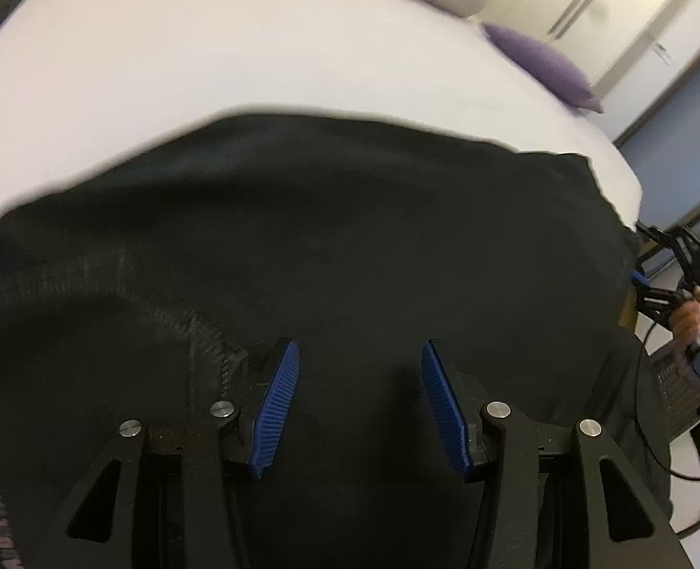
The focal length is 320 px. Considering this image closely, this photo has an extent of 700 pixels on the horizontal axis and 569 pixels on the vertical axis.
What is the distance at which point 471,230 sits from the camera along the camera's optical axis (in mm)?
187

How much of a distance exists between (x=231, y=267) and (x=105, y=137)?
6.11 inches

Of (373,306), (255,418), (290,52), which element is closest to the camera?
(255,418)

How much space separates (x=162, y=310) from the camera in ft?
0.385

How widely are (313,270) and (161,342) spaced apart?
7.3 cm

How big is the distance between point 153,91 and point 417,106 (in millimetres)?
267

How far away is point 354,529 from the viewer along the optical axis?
101 millimetres

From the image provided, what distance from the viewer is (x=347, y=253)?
15.4 cm

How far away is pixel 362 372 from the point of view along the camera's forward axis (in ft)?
0.431

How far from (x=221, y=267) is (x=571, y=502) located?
146mm

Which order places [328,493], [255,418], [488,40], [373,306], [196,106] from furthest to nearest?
1. [488,40]
2. [196,106]
3. [373,306]
4. [328,493]
5. [255,418]

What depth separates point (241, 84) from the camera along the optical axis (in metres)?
0.232

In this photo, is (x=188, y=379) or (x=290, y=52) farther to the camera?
(x=290, y=52)

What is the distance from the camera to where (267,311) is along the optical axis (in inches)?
5.16

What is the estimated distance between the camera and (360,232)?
0.161 m

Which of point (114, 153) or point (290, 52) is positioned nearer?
point (114, 153)

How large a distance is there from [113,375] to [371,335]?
110 millimetres

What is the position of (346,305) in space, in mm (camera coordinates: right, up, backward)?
(-2, -9, -143)

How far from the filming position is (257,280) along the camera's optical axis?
0.135 meters

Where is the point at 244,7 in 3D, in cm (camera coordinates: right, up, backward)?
(-15.7, 39.2, -32.3)

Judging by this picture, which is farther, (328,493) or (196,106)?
(196,106)

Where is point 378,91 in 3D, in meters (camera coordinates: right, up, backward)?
(0.028, 0.202, -0.301)

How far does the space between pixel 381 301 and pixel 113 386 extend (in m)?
0.121
